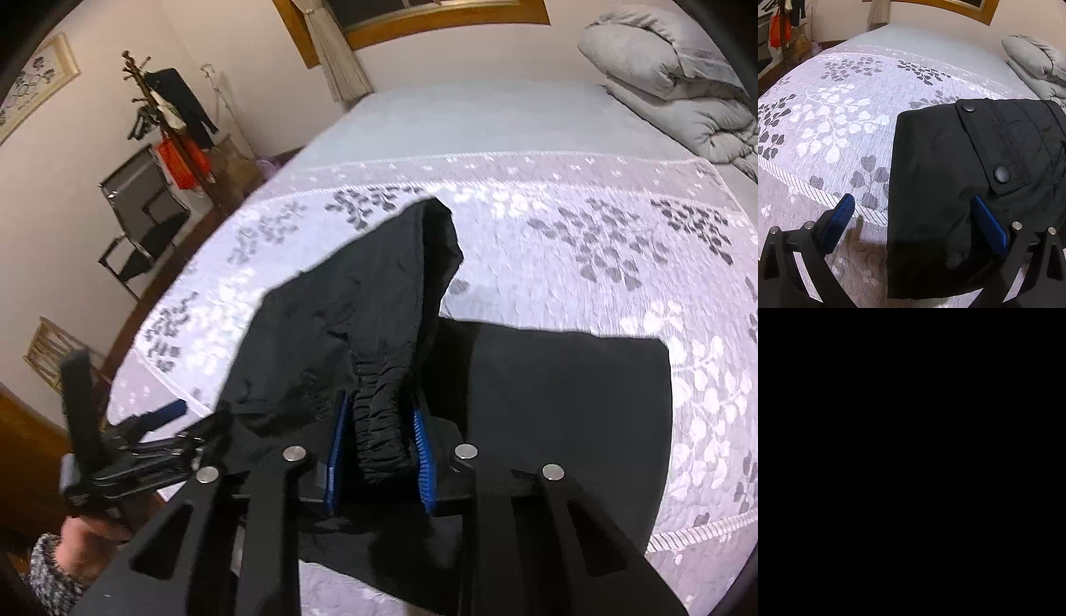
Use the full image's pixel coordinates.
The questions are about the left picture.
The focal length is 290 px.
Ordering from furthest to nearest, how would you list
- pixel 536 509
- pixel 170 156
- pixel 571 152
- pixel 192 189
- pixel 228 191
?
pixel 228 191
pixel 192 189
pixel 170 156
pixel 571 152
pixel 536 509

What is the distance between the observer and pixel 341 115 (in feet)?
6.008

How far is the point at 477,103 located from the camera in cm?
74.5

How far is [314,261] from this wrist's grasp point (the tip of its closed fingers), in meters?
0.332

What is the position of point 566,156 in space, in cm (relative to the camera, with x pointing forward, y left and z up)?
(42.3, -37.7, 33.2)

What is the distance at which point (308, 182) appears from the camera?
2.174 feet

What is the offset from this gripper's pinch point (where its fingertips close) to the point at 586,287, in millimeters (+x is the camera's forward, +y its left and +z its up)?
(121, -220, 74)

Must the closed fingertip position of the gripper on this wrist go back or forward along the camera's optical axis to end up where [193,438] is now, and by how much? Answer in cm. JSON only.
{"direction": "forward", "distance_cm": 3.3}

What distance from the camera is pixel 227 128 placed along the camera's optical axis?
1.857 meters

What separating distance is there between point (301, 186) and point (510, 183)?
19.52 inches

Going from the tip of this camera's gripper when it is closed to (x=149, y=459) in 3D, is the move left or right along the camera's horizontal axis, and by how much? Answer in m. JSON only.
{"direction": "left", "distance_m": 0.149}

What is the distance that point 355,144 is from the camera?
2.506ft

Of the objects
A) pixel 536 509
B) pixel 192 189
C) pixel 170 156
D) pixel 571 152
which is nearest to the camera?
pixel 536 509

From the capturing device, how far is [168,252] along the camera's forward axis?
1712mm

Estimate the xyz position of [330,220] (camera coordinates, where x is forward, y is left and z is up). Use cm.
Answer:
(48.8, 8.4, 17.9)

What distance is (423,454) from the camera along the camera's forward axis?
0.076 m

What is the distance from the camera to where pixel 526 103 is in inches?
26.15

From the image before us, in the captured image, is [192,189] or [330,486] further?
[192,189]

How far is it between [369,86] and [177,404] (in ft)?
7.007

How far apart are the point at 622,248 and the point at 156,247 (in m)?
1.960

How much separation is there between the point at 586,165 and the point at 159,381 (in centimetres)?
86.5

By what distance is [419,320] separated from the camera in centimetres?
11.8

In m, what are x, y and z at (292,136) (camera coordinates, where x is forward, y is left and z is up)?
(2.103, 0.760, 1.634)

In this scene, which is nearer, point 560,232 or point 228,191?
point 560,232

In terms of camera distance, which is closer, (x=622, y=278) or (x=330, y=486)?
(x=330, y=486)

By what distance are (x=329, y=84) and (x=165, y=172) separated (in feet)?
4.290

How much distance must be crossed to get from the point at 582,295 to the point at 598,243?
0.330 ft
